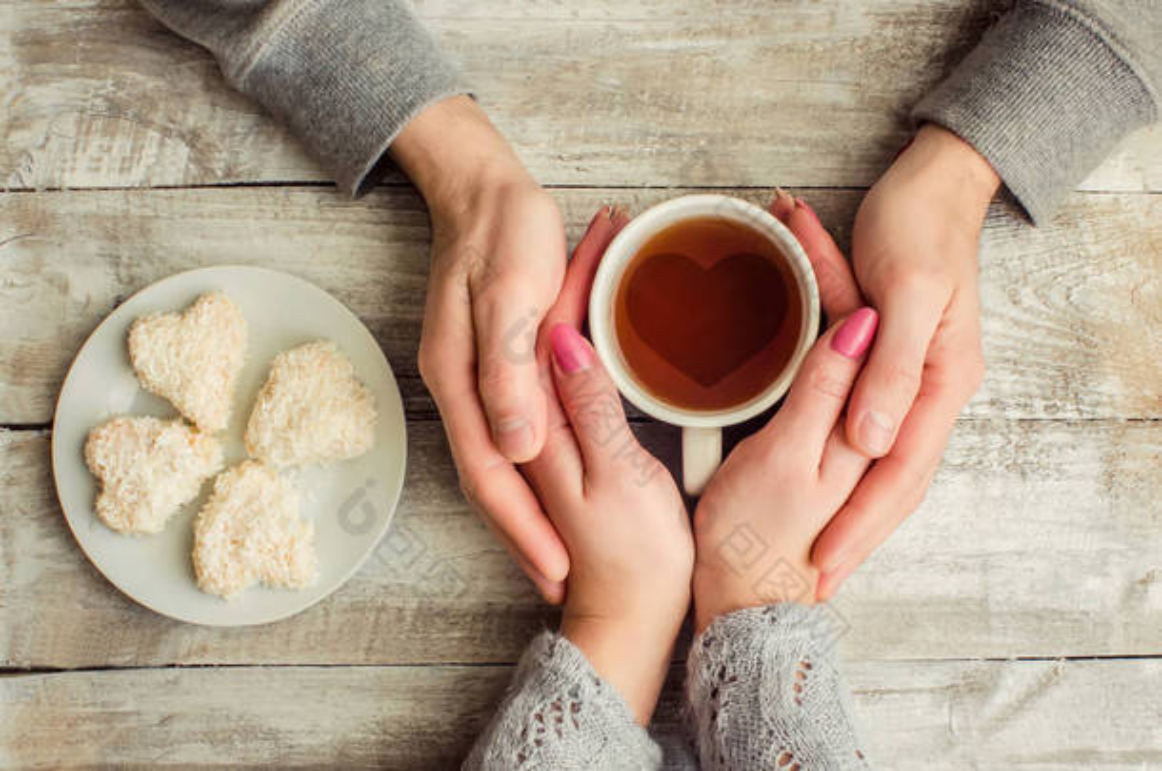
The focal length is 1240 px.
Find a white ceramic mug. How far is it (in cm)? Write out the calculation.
Position in the image: (612, 351)
Edge pixels: (692, 492), (700, 198)
Size in pixels = √((700 − 692)² + (492 − 198)²) = 294 px
Actual size ≈ 12.1 cm
Depth = focal length × actual size / size in pixels = 1240 × 12.1 / 294 = 51.0 cm
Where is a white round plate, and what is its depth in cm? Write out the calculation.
Position in the image: (322, 488)
Edge pixels: (105, 575), (357, 320)
Size in pixels = √((357 − 105)² + (575 − 320)²) = 359 px
Actual size ≈ 15.5 cm
Depth = focal length × actual size / size in pixels = 1240 × 15.5 / 359 = 53.5 cm
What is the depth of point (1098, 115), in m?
0.52
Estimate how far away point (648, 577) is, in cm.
52.2
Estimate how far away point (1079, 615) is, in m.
0.56
